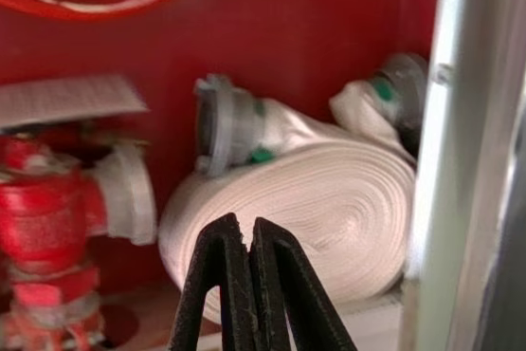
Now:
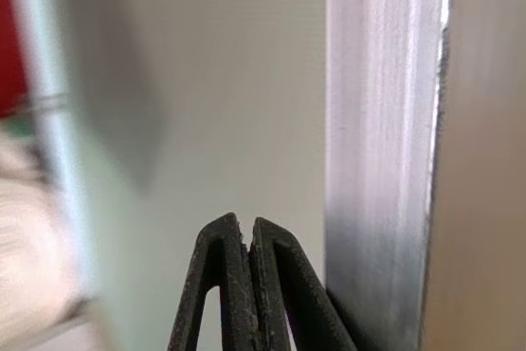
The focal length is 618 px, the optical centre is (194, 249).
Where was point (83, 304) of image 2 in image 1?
[402, 283]
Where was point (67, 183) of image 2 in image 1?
[432, 159]
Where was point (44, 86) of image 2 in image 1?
[436, 56]
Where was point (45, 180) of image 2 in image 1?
[412, 151]
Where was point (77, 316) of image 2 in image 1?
[392, 293]
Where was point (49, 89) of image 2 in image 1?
[439, 60]
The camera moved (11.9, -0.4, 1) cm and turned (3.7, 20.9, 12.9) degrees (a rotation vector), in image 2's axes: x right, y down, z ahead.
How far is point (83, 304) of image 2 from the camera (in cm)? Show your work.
In image 1: (402, 283)
Lens distortion: small
Without the rotation = (402, 283) rotated by (-3.7, -20.9, -12.9) degrees = (178, 300)
Parallax in x = 178 - 83 = 95 px
Pixels from centre = 178 - 194 = -16 px
Depth = (focal length · move right - pixels from centre · move ahead) / parallax = (618 · 11.9 - (-16) · 1) / 95 = (7354.2 - (-16)) / 95 = 7370.2 / 95 = 77.6 cm
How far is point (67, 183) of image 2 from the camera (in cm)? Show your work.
In image 1: (432, 159)
Lens distortion: small
Without the rotation = (432, 159) rotated by (-3.7, -20.9, -12.9) degrees = (177, 181)
Parallax in x = 177 - 67 = 110 px
Pixels from centre = 177 - 194 = -17 px
Depth = (focal length · move right - pixels from centre · move ahead) / parallax = (618 · 11.9 - (-17) · 1) / 110 = (7354.2 - (-17)) / 110 = 7371.2 / 110 = 67.0 cm
